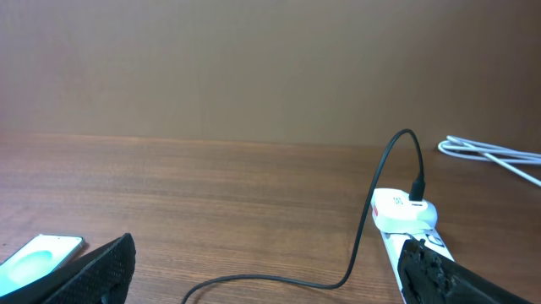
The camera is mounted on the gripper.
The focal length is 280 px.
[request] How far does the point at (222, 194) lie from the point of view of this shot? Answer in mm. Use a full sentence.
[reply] The estimated depth of the point at (222, 194) from the camera is 452 mm.
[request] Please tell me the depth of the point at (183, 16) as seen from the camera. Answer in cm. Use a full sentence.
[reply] The point at (183, 16) sits 54.4 cm from the camera.
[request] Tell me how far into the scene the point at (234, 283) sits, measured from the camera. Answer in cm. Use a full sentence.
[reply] The point at (234, 283) is at a depth of 29.9 cm.
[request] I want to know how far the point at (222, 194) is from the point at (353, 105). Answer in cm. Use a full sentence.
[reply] The 3D distance between the point at (222, 194) and the point at (353, 105) comes to 33.9 cm.
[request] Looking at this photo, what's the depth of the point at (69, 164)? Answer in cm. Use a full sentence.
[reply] The depth of the point at (69, 164) is 54.5 cm.
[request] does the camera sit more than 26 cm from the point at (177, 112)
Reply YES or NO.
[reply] YES
